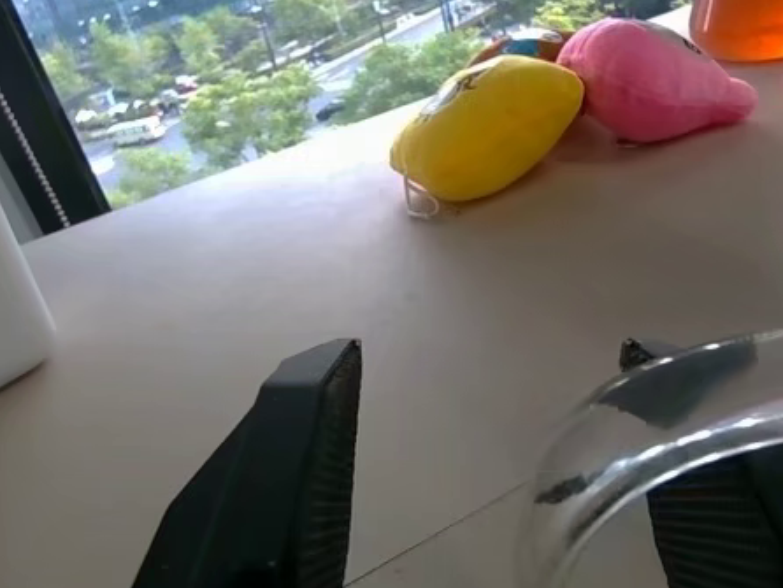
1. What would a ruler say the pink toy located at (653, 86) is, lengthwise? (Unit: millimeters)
82
